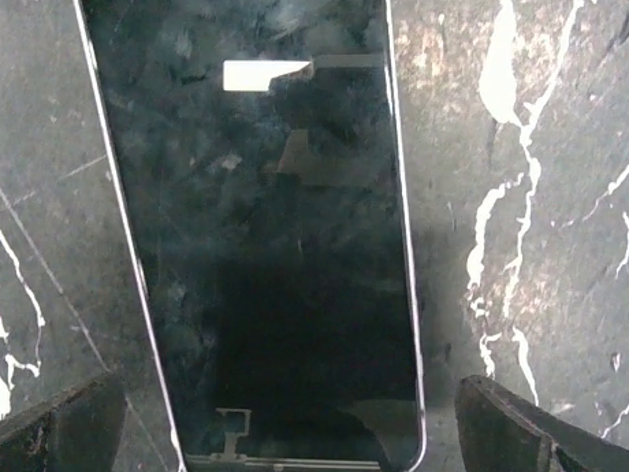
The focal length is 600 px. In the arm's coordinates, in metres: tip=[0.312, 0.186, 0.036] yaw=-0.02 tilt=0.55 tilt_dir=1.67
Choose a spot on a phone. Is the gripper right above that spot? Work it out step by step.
Phone: pixel (242, 67)
Going straight down, the gripper lands at: (292, 363)
Offset right in the image ≈ -0.011 m
Offset up in the image ≈ 0.076 m
Image right, in the arm's axes = (cos(yaw), sin(yaw)) = (cos(-0.02), sin(-0.02)) = (1.000, -0.020)
Image up, in the arm's axes = (-sin(yaw), cos(yaw)) = (0.020, 1.000)
Move = offset right × image right + offset up × image up = -0.011 × (1.000, -0.020) + 0.076 × (0.020, 1.000) = (-0.009, 0.076) m
Goal = tip + move = (0.312, 0.186) + (-0.009, 0.076) = (0.303, 0.262) m
Length of the move = √((-0.009)² + 0.076²) = 0.077 m
Lined up (within 0.02 m)? 0.077 ≥ 0.02, so no
